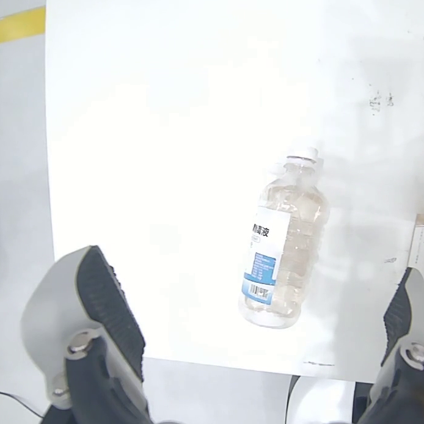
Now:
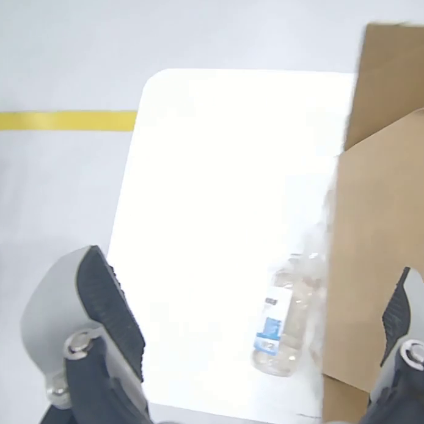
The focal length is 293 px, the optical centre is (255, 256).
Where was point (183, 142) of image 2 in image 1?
[117, 4]
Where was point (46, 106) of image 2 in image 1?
out of view
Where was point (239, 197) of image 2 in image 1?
[206, 78]
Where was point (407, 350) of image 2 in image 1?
on the gripper
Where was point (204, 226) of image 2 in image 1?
[164, 131]
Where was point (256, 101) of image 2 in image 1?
out of view
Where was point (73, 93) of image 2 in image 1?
out of view
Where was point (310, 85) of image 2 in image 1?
out of view
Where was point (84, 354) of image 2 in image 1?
on the gripper
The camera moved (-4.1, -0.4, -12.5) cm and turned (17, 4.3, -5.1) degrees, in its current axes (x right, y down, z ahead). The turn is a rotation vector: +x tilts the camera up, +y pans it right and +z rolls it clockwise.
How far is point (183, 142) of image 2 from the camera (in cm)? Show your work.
Same point in image 1: (117, 4)
Lens distortion: too large to triangulate
Depth ≈ 52.0 cm
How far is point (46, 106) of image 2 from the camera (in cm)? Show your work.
Same point in image 1: out of view, so can't triangulate
Depth ≈ 128.9 cm
